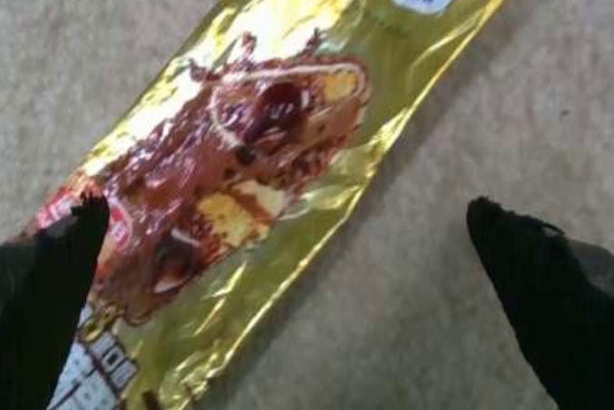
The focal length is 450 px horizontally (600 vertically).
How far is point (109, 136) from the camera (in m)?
0.13
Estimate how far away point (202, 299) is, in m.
0.11
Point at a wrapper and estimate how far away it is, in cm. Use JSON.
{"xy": [255, 141], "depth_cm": 12.1}
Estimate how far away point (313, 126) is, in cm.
11.9
